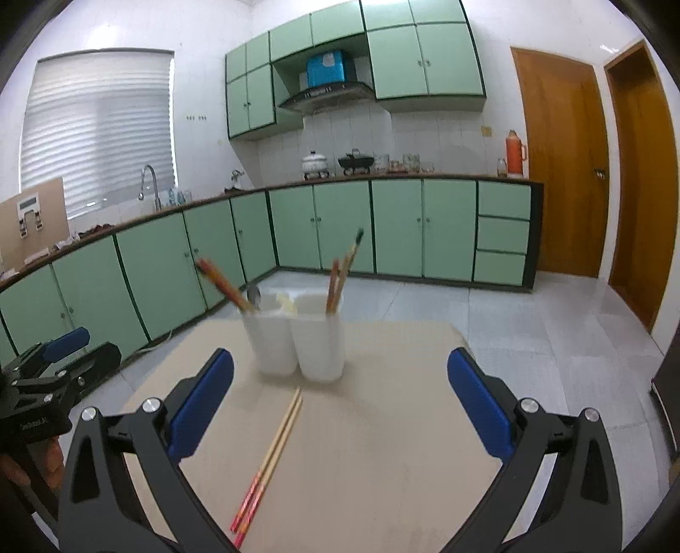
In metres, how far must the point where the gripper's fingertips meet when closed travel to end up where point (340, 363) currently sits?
0.264

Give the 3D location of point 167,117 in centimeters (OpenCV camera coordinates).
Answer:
(-148.4, -137.2, 153.5)

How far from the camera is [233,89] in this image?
1935mm

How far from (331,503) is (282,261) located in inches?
88.09

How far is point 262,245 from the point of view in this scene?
2160mm

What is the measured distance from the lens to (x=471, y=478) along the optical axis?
0.631 ft

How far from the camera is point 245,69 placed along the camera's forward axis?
179.6 cm

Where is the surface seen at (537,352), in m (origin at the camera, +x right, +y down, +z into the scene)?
(0.962, 0.361, 0.974)

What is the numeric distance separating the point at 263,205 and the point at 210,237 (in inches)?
25.45

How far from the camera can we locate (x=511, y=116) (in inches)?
57.46

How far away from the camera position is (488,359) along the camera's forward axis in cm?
101.9

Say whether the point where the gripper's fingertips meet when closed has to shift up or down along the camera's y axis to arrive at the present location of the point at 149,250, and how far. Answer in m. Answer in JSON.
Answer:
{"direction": "up", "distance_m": 0.199}

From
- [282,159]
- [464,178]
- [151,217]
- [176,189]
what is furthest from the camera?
[282,159]

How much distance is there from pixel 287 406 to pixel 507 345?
1179 mm

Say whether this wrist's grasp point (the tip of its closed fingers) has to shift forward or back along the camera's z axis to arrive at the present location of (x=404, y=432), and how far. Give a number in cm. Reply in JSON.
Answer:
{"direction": "forward", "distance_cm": 14.3}

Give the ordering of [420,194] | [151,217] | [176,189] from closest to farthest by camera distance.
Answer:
[151,217] < [420,194] < [176,189]

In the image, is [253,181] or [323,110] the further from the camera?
[253,181]

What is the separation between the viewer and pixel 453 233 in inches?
62.87

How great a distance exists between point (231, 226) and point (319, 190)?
2.357 ft

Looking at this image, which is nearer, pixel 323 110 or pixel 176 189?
pixel 176 189

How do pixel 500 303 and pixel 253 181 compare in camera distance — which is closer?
pixel 500 303

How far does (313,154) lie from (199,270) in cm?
206.5

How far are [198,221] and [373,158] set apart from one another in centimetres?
138.9

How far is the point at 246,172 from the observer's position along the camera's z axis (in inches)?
98.10

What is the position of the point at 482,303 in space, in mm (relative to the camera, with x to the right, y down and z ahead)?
(898, 155, 1485)

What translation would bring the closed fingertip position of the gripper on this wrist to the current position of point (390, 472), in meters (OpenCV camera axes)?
(0.053, 0.174, 0.093)

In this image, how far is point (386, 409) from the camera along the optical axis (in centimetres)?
31.2
